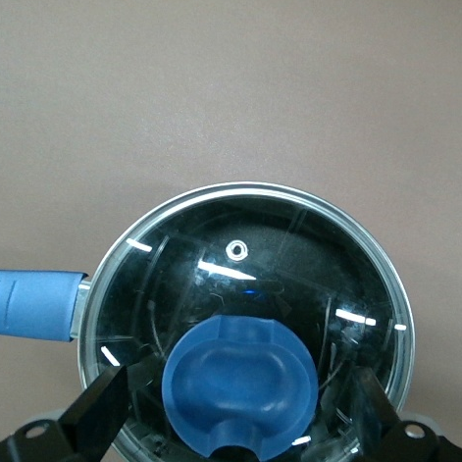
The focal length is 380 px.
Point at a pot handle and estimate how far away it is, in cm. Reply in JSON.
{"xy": [25, 304], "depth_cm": 20.5}
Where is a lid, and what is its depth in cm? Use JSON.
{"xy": [265, 251], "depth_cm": 18.8}
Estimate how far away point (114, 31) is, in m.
0.274
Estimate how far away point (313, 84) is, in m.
0.274
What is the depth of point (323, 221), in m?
0.185
